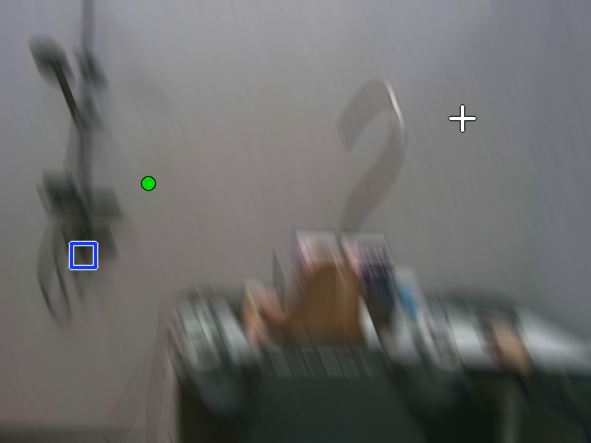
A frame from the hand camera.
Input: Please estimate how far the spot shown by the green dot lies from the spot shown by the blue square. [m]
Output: 0.40 m
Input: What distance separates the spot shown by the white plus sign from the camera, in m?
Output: 1.46 m
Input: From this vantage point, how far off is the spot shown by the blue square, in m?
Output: 1.51 m
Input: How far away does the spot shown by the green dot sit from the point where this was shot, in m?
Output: 1.54 m
